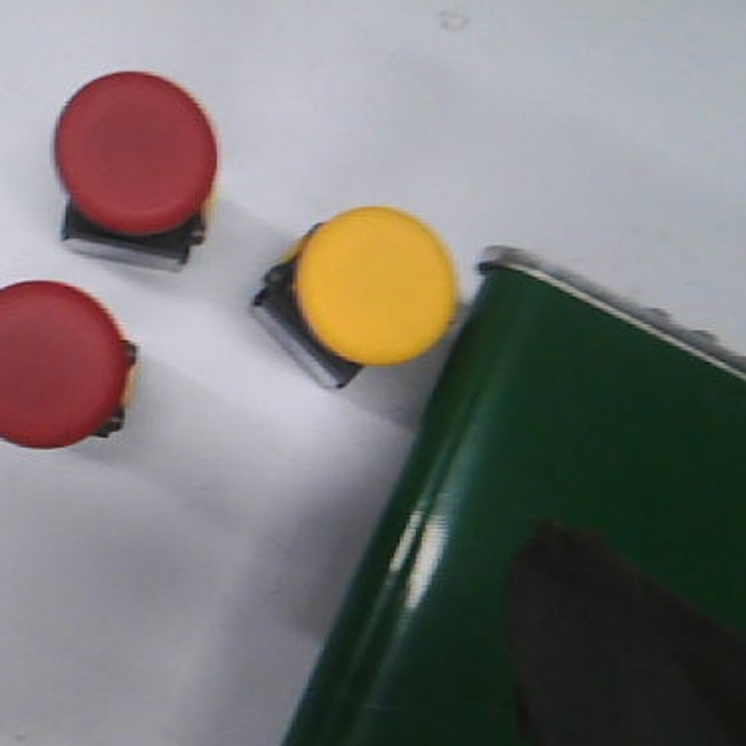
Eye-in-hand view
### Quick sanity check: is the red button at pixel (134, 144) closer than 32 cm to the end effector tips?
Yep

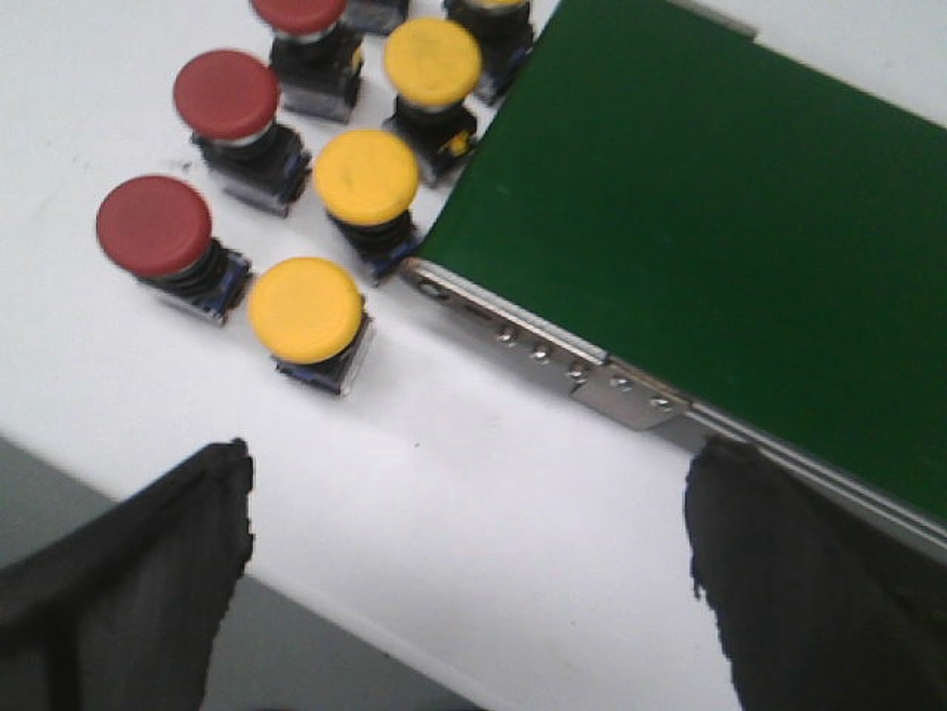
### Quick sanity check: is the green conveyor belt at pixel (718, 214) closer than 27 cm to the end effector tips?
Yep

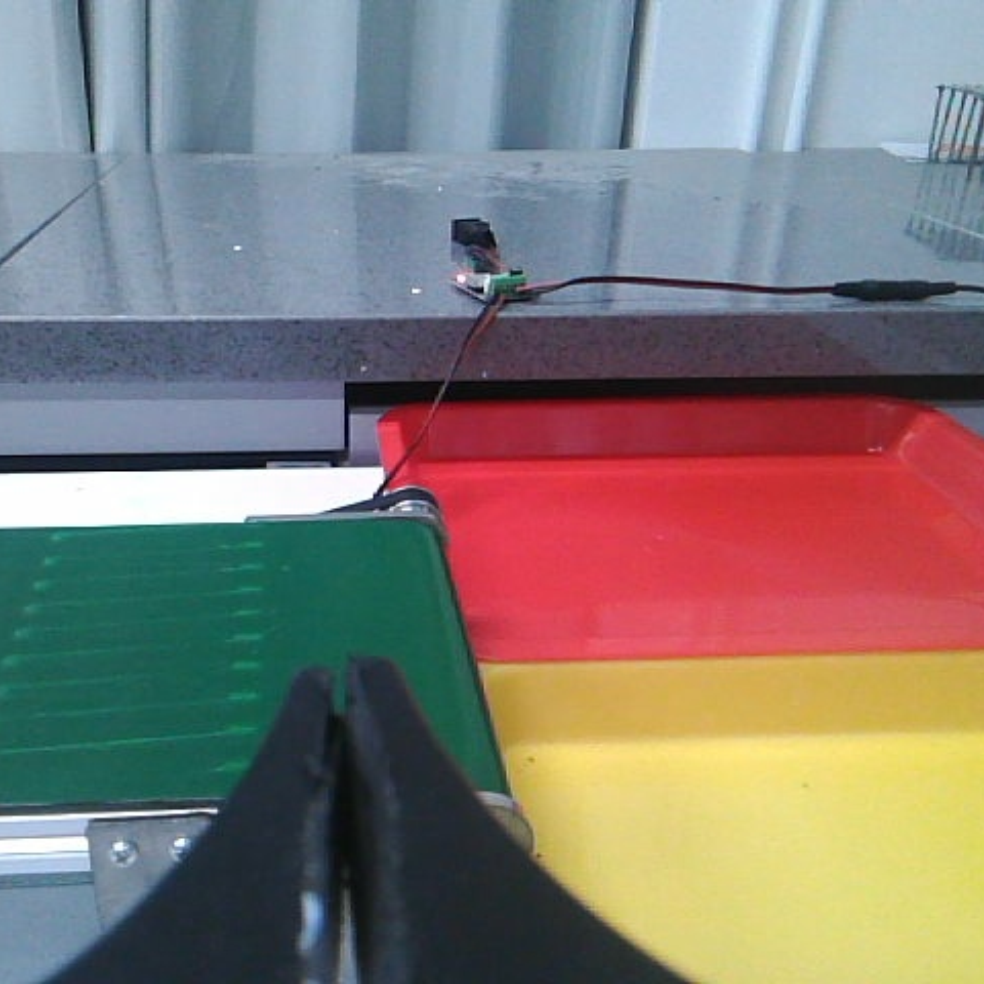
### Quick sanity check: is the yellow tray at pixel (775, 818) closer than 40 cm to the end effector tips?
Yep

